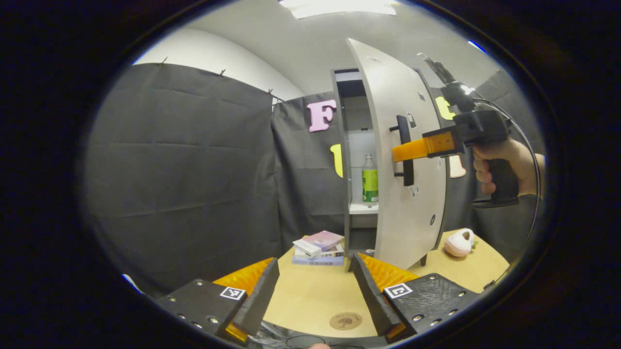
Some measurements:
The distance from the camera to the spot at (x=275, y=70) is 201 centimetres.
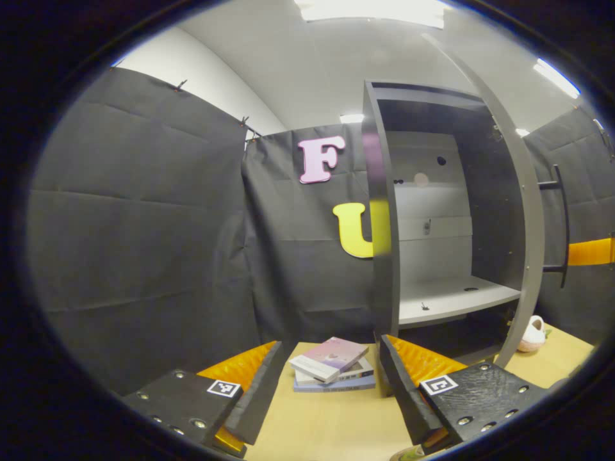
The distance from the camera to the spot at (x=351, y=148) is 112 centimetres.
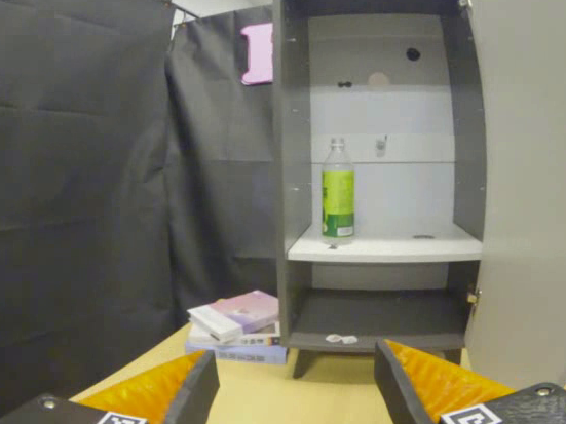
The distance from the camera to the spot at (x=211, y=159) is 127 centimetres.
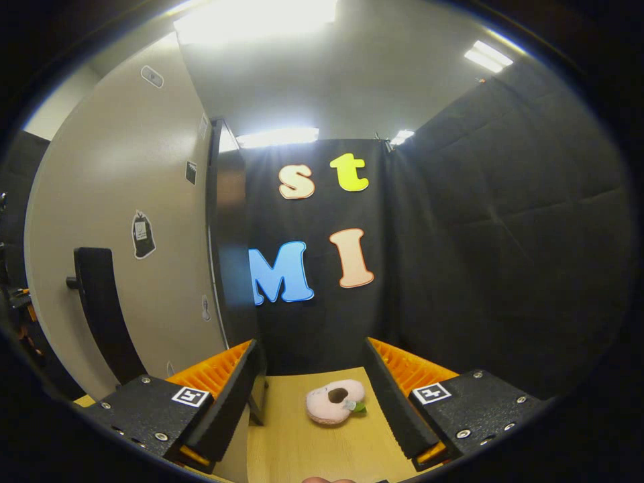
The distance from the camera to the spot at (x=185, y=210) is 29 centimetres.
